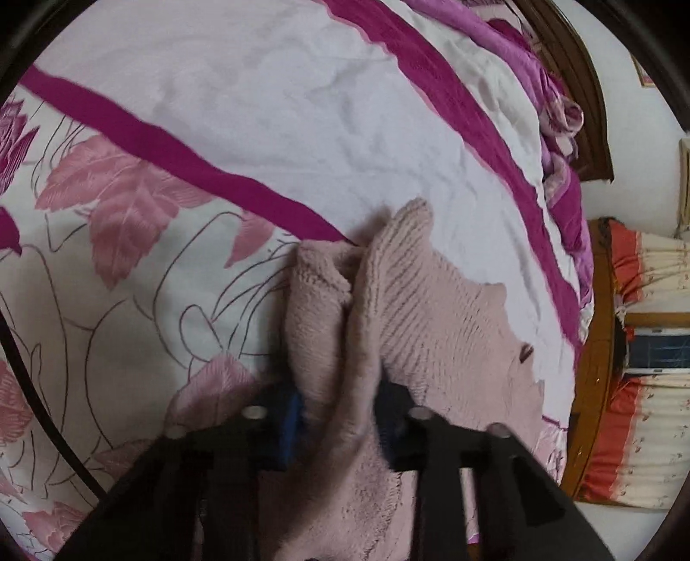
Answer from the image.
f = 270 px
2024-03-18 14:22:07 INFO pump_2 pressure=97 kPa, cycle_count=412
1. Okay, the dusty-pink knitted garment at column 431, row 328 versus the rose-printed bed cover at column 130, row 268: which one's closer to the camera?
the rose-printed bed cover
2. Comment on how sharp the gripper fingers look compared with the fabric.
The gripper fingers at the bottom look blurry, while the fabric beyond them is sharper.
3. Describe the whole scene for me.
A wide-angle camera looks down at a bed with a patterned cover, where a knitted piece of fabric is bunched up between dark gripper fingers. Bunched purple fabric and a dark wooden bed end lie at the upper right. Beyond the bed, curtains hang beside a window in a pale wall.
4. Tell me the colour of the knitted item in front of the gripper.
The knitted item is a dusty, greyish pink.
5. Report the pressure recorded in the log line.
97 kPa
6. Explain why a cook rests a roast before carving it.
Resting helps the meat hold on to its juices, so less liquid runs out when it is carved.
